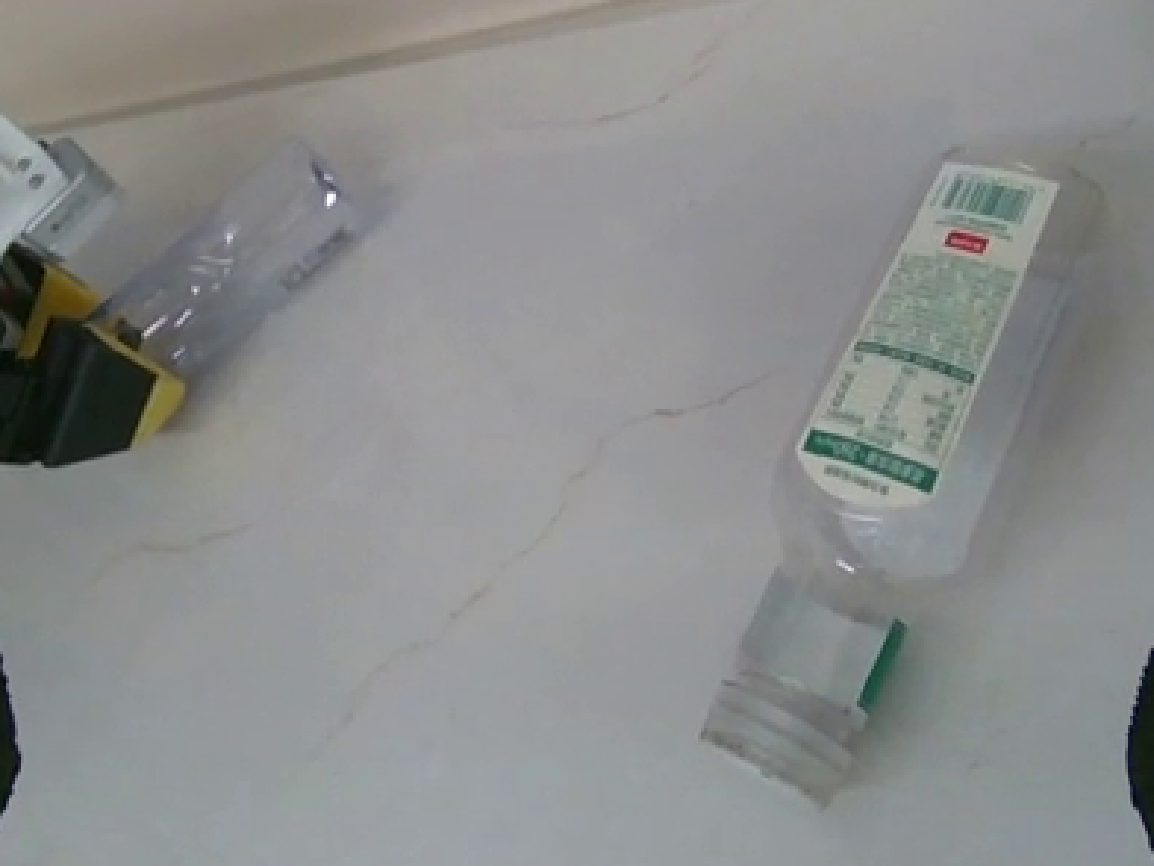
Am I right that the green-and-white label at (878, 437) is wider than 0.7 inches? yes
